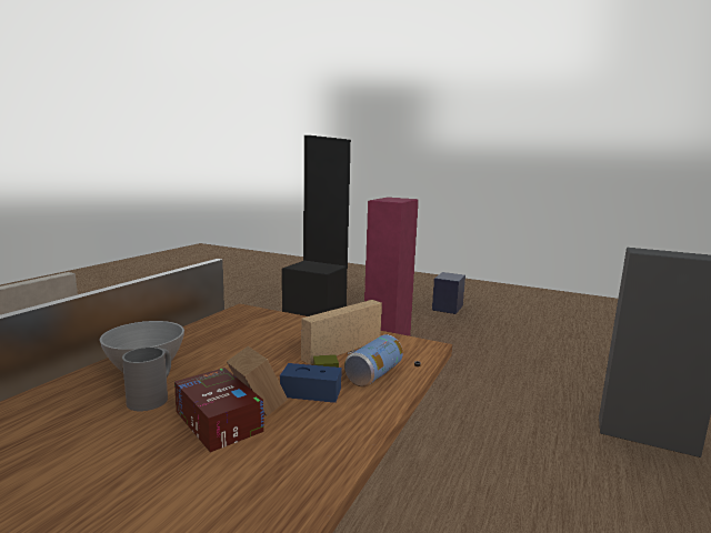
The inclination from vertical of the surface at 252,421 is 0°.
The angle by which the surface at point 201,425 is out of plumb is 0°.
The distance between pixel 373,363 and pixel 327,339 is 15 centimetres.
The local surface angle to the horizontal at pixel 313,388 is 90°.
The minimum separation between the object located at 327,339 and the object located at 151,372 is 25 centimetres.
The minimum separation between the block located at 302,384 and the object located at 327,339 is 8 centimetres.
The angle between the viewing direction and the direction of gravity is 77°.
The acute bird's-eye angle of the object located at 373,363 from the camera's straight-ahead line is 32°.
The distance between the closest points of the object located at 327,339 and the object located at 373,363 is 7 centimetres.
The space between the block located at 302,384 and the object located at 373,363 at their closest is 2 centimetres.
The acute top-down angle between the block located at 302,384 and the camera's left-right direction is 8°.
